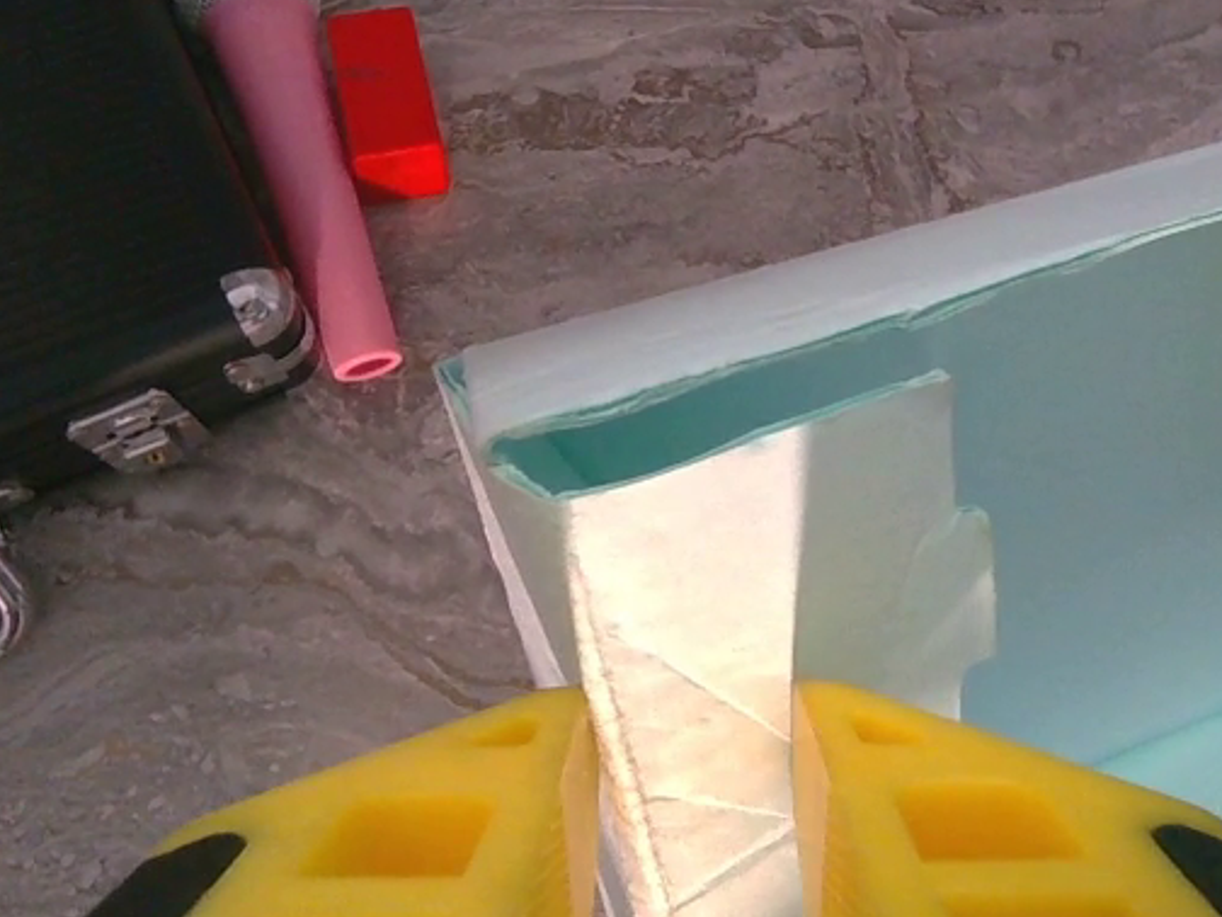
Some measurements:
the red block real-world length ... 0.064 m
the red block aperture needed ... 0.029 m
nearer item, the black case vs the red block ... the black case
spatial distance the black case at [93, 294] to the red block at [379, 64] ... 0.125 m
